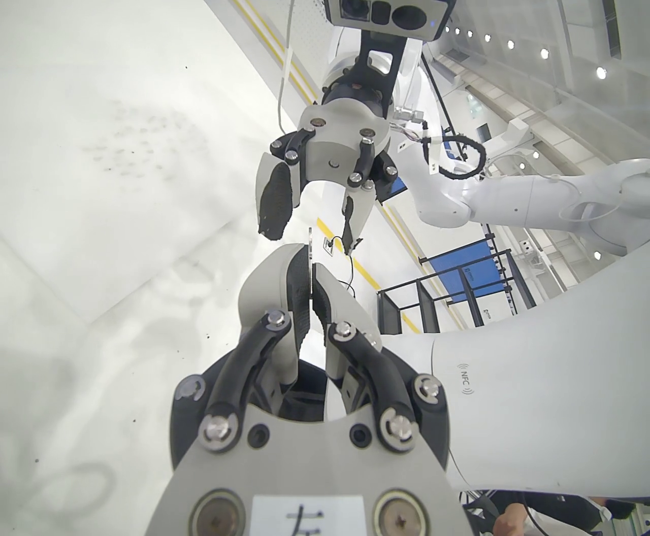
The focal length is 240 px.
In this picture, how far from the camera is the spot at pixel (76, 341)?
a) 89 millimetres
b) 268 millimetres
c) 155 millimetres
c)
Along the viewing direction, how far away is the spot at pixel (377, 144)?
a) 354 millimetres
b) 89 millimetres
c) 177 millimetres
c)
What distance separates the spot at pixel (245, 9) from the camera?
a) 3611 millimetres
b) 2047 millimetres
b)
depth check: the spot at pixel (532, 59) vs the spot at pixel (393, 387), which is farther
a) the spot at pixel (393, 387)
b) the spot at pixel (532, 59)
b)
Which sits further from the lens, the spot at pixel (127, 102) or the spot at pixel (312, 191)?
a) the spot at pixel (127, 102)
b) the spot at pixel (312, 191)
b)
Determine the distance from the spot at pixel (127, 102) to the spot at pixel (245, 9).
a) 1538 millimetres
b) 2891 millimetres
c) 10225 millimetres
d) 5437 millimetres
b)
